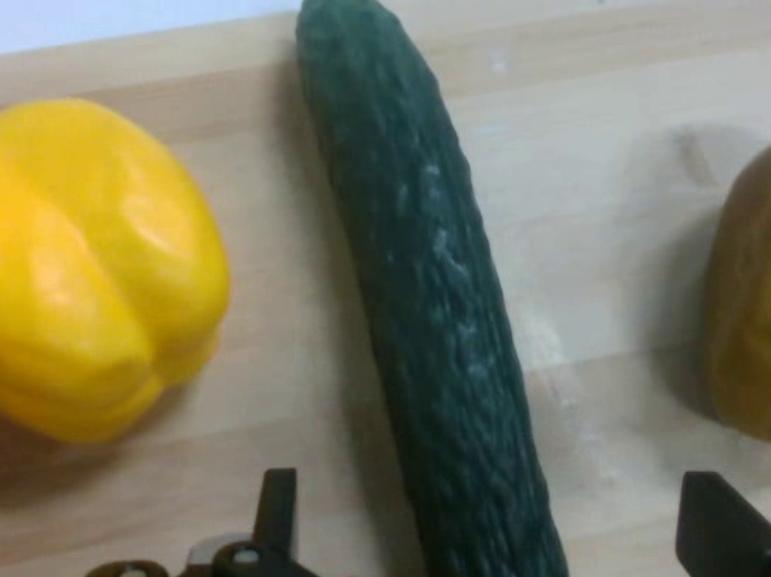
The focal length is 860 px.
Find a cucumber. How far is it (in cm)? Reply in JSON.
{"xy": [399, 169], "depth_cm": 23.4}
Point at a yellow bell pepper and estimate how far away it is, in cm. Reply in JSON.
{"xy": [57, 259], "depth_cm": 18.7}
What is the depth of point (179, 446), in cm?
24.3
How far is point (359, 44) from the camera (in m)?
0.248
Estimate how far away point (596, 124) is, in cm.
28.0
